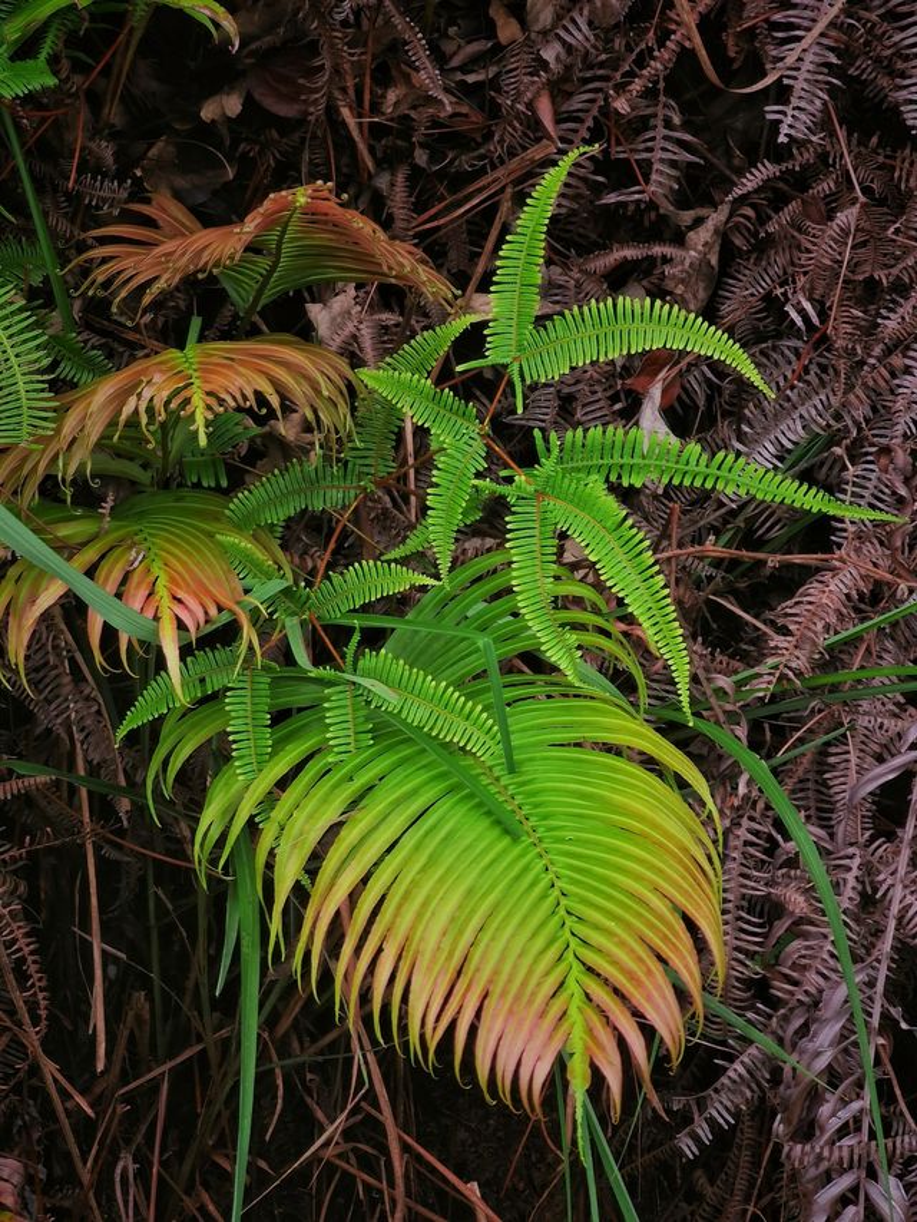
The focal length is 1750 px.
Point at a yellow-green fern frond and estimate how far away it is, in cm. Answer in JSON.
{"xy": [625, 340], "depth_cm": 82.6}
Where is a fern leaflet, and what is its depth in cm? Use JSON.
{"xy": [691, 469], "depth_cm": 80.7}
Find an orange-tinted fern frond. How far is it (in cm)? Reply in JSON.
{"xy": [255, 249], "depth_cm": 93.8}
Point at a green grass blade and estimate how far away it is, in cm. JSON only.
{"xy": [828, 911], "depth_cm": 83.3}
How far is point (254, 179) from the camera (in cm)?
106.5
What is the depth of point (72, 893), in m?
1.034
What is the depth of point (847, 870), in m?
0.975
